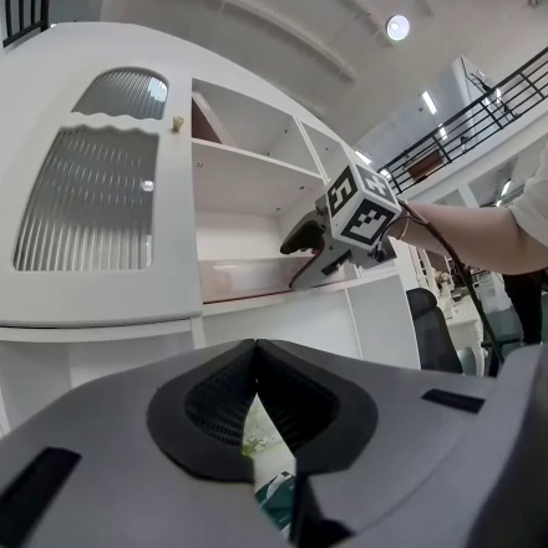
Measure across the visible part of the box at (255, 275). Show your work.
Actual size ≈ 5.3 cm
Edges: (255, 259), (256, 295)
Size in the image = √((256 − 255)² + (295 − 259)²) = 36 px
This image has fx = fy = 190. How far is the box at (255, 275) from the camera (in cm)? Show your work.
Distance from the camera = focal length × actual size ÷ size in the image = 190 × 5.3 ÷ 36 = 28.0 cm
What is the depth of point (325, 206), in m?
0.27
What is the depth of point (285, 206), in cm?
60.7
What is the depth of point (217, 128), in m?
0.39
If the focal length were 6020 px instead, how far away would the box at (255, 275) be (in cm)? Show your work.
Distance from the camera = focal length × actual size ÷ size in the image = 6020 × 5.3 ÷ 36 = 886.3 cm
